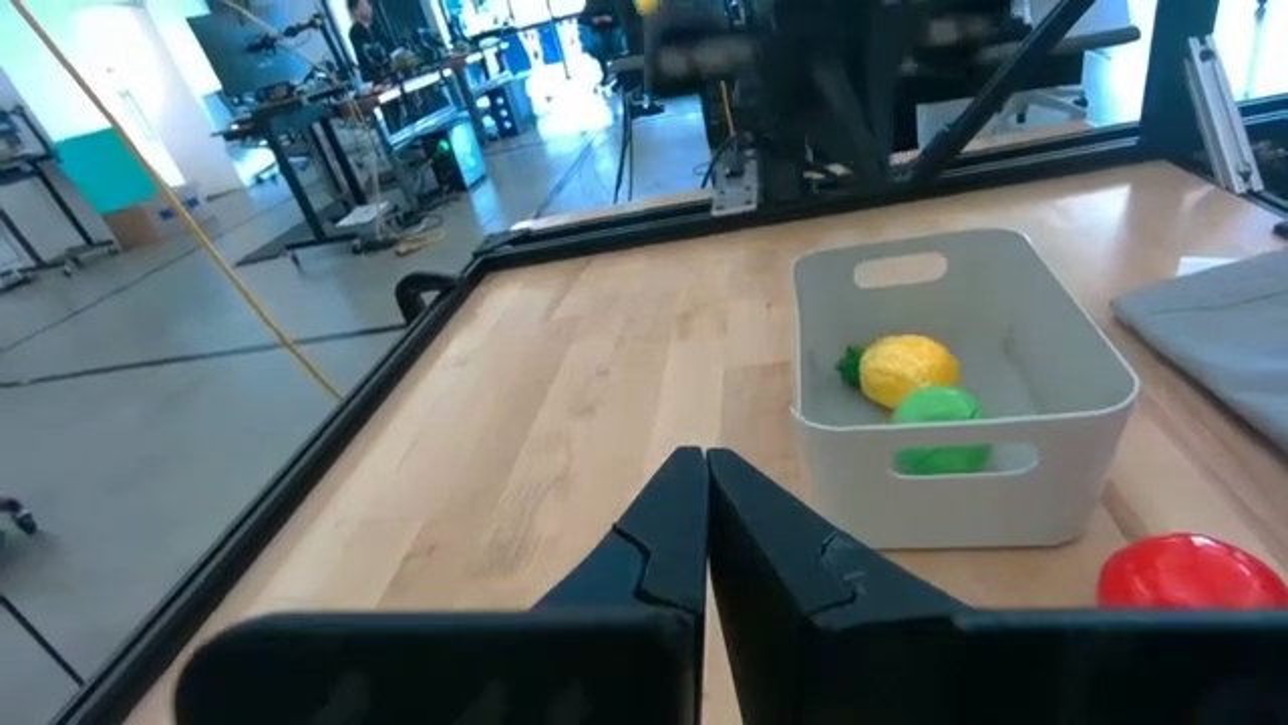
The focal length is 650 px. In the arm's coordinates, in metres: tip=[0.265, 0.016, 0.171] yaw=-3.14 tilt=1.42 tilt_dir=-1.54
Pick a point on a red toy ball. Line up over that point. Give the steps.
Red toy ball: pixel (1178, 570)
Spot straight below the gripper: below the image
Offset right in the image ≈ 0.149 m
Offset up in the image ≈ 0.079 m
Image right, in the arm's axes = (cos(yaw), sin(yaw)) = (cos(-3.14), sin(-3.14)) = (-1.000, -0.002)
Image up, in the arm's axes = (-sin(yaw), cos(yaw)) = (0.002, -1.000)
Move = offset right × image right + offset up × image up = 0.149 × (-1.000, -0.002) + 0.079 × (0.002, -1.000) = (-0.149, -0.079) m
New position = tip + move = (0.265, 0.016) + (-0.149, -0.079) = (0.116, -0.063) m
Length of the move = √((-0.149)² + (-0.079)²) = 0.169 m
Lined up before the move (within 0.02 m)? 0.169 ≥ 0.02, so no
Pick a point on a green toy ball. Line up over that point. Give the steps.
Green toy ball: pixel (936, 403)
Spot straight below the gripper: below the image
Offset right in the image ≈ 0.106 m
Offset up in the image ≈ 0.188 m
Image right, in the arm's axes = (cos(yaw), sin(yaw)) = (cos(-3.14), sin(-3.14)) = (-1.000, -0.002)
Image up, in the arm's axes = (-sin(yaw), cos(yaw)) = (0.002, -1.000)
Move = offset right × image right + offset up × image up = 0.106 × (-1.000, -0.002) + 0.188 × (0.002, -1.000) = (-0.106, -0.188) m
New position = tip + move = (0.265, 0.016) + (-0.106, -0.188) = (0.159, -0.172) m
Length of the move = √((-0.106)² + (-0.188)²) = 0.216 m
Lined up before the move (within 0.02 m)? 0.216 ≥ 0.02, so no
